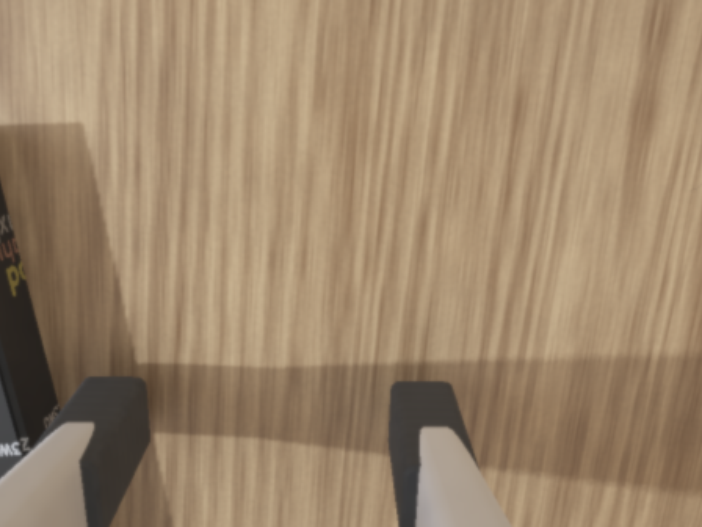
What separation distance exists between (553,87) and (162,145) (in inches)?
2.27

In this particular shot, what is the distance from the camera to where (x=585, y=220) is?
100mm

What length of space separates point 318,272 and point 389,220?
0.044 ft

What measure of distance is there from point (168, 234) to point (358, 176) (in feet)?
0.099

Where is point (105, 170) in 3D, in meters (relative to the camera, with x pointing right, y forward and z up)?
(-0.036, 0.097, 0.014)

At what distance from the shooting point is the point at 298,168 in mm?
97

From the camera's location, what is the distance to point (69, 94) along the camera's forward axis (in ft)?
0.308

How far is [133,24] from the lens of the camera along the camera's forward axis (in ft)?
0.300

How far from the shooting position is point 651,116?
96 mm

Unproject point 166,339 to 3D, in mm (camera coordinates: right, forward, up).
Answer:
(-29, 104, -12)

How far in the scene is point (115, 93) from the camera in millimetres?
94

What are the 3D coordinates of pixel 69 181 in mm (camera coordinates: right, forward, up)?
(-42, 97, 12)

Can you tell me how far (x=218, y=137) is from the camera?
0.314 ft

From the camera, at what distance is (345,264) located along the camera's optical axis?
10.1 cm

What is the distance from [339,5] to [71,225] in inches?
2.02

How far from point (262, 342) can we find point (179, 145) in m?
0.033

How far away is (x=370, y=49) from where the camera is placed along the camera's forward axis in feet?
0.304
